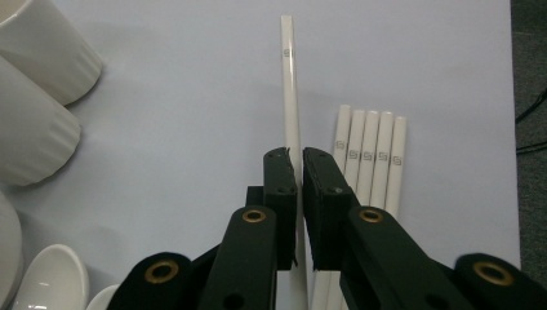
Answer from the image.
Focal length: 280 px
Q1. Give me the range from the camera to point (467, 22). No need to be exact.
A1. 8 in

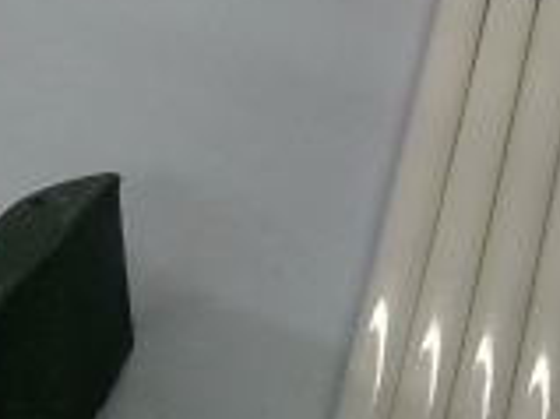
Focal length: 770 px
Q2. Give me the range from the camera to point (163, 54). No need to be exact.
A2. 5 in

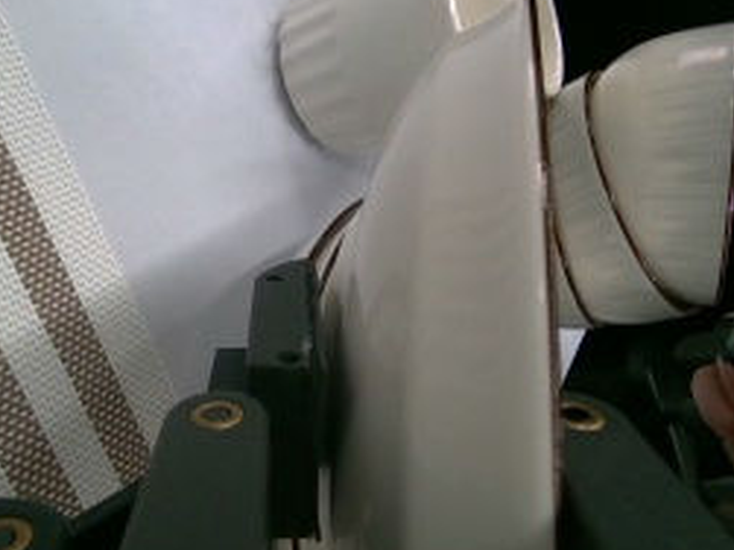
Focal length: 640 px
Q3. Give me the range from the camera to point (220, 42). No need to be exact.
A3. 8 in

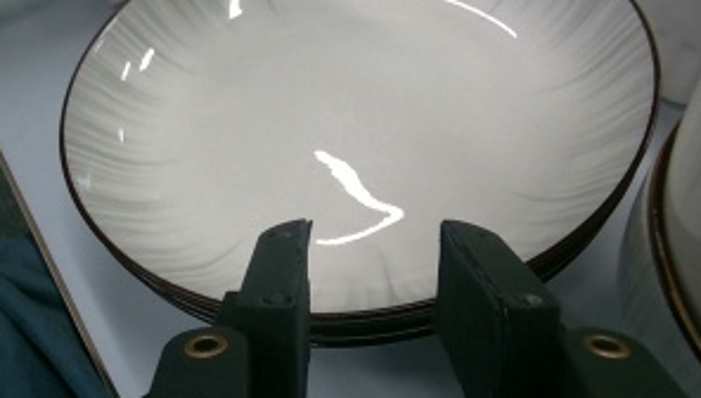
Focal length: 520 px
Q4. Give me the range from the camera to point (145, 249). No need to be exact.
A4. 6 in

